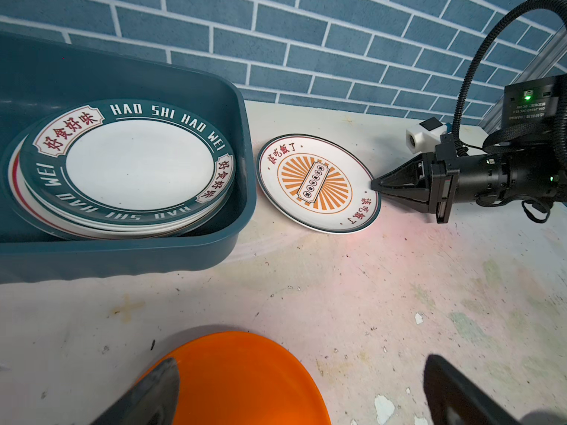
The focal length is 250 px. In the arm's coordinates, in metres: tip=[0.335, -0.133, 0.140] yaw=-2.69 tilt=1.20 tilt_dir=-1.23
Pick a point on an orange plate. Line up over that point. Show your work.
Orange plate: pixel (246, 383)
Where the gripper would land: (250, 411)
Error right in the image ~ -0.006 m
Error up in the image ~ 0.016 m
Image right, in the arm's axes = (cos(yaw), sin(yaw)) = (cos(-2.69), sin(-2.69)) = (-0.900, -0.436)
Image up, in the arm's axes = (-sin(yaw), cos(yaw)) = (0.436, -0.900)
Move = error right * image right + error up * image up = -0.006 * (-0.900, -0.436) + 0.016 * (0.436, -0.900) = (0.012, -0.012) m
Target = tip + move = (0.335, -0.133) + (0.012, -0.012) = (0.347, -0.145) m
Distance to move = sqrt(0.012**2 + (-0.012)**2) = 0.017 m
Already lined up (within 0.02 m)? 0.017 < 0.02, so yes
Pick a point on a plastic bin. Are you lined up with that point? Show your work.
Plastic bin: pixel (18, 78)
Where the gripper would land: (250, 411)
Error right in the image ~ -0.292 m
Error up in the image ~ 0.273 m
Image right, in the arm's axes = (cos(yaw), sin(yaw)) = (cos(-2.69), sin(-2.69)) = (-0.900, -0.436)
Image up, in the arm's axes = (-sin(yaw), cos(yaw)) = (0.436, -0.900)
Move = error right * image right + error up * image up = -0.292 * (-0.900, -0.436) + 0.273 * (0.436, -0.900) = (0.382, -0.118) m
Target = tip + move = (0.335, -0.133) + (0.382, -0.118) = (0.717, -0.251) m
Distance to move = sqrt(0.382**2 + (-0.118)**2) = 0.400 m
Lined up (within 0.02 m)? 0.400 >= 0.02, so no
